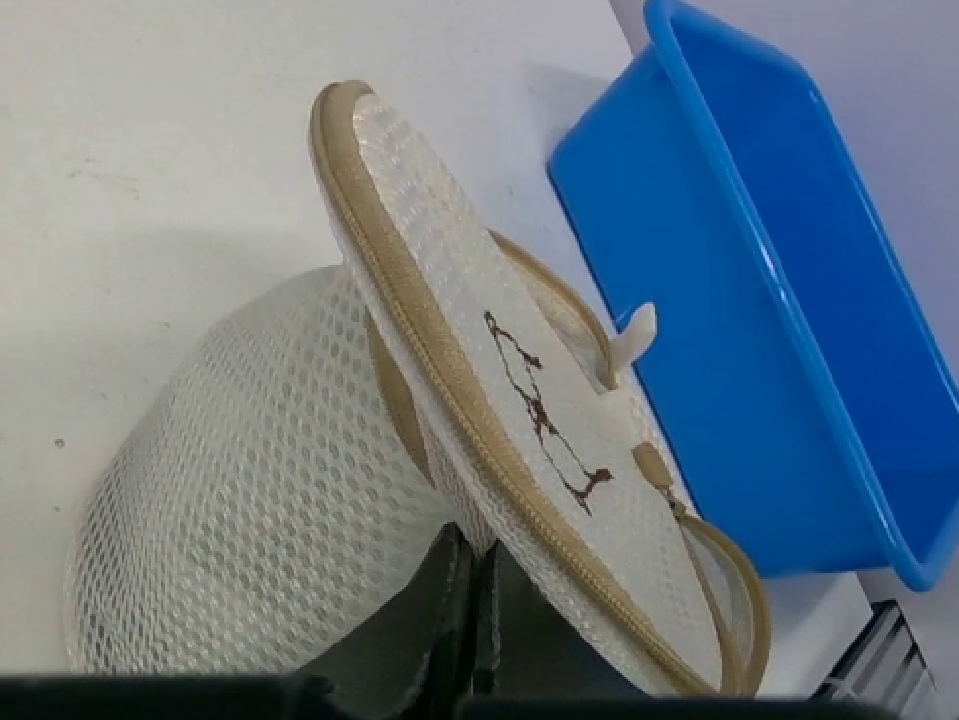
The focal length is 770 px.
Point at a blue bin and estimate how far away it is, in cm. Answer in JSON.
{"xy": [807, 405], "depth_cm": 44.4}
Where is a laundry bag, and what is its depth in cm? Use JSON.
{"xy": [424, 385], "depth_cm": 10.9}
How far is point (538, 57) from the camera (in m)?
0.59
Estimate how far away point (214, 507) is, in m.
0.17
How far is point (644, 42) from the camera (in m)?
0.77
